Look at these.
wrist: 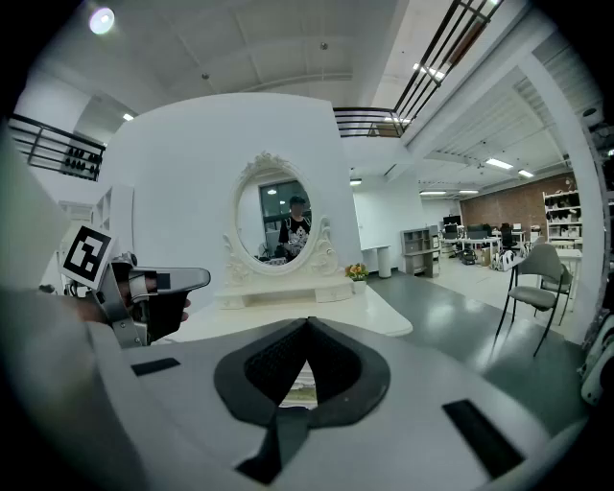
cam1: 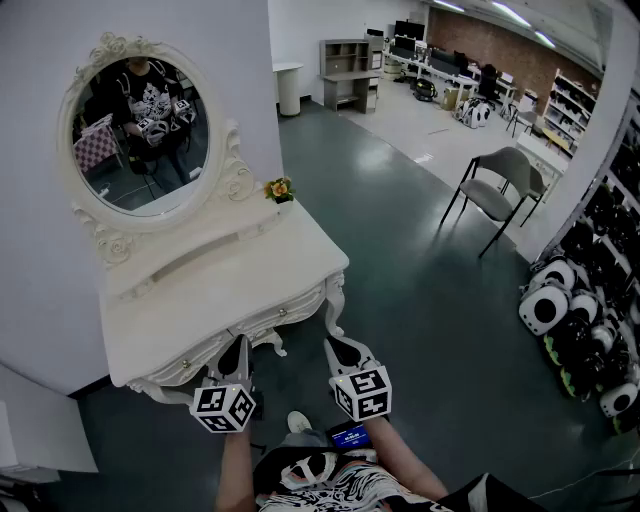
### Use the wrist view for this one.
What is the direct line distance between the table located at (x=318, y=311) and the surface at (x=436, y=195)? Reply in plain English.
roughly 529 centimeters

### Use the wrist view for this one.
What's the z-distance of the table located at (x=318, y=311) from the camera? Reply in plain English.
58 centimeters from the camera.

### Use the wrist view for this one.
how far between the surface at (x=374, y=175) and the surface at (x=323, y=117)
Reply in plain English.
I'd say 323 centimeters.

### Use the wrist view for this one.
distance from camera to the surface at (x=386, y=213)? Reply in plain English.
Maybe 339 centimeters.

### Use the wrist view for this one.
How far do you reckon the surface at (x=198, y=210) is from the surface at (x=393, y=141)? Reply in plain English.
My estimate is 330 centimeters.

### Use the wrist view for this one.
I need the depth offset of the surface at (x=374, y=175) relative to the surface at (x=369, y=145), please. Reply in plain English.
Something like 105 centimeters.

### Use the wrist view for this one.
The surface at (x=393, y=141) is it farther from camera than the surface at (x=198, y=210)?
Yes.

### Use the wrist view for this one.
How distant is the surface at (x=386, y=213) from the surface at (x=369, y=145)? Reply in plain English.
About 173 centimeters apart.

